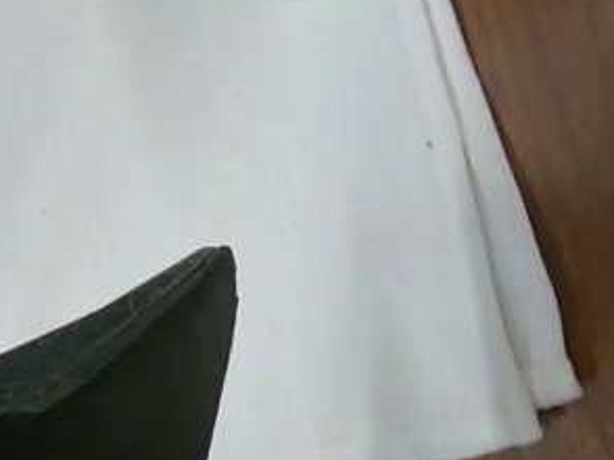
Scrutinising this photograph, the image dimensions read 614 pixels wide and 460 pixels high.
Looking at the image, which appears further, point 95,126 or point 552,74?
point 95,126

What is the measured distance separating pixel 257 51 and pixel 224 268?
110mm

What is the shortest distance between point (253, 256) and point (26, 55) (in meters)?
0.111

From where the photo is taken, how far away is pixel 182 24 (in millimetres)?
255

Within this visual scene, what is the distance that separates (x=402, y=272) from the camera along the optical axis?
0.720 feet

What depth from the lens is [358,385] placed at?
0.228 m

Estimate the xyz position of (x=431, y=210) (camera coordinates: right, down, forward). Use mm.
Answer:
(33, -5, 215)

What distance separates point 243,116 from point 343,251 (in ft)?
0.167

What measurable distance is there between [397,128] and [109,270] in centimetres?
10.6

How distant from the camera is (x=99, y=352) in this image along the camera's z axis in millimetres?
101

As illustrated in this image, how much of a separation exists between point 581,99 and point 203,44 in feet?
0.381

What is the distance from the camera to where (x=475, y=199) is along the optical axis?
0.209m

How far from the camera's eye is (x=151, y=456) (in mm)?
113

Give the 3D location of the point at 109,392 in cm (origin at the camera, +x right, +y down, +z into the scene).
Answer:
(-2.2, 1.8, 9.9)

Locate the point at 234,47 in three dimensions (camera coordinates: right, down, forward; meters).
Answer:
(-0.021, -0.054, 0.246)

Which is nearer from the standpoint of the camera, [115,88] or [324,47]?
[324,47]

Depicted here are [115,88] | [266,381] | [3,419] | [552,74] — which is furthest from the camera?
[115,88]

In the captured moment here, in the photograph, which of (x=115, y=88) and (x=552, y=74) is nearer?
(x=552, y=74)

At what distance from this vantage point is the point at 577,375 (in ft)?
0.648

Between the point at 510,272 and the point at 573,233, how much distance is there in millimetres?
19

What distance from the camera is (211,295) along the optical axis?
5.52 inches

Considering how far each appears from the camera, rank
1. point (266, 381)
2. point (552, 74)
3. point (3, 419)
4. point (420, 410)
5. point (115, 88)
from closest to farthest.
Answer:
point (3, 419) → point (552, 74) → point (420, 410) → point (266, 381) → point (115, 88)

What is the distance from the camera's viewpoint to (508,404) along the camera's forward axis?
0.203 metres
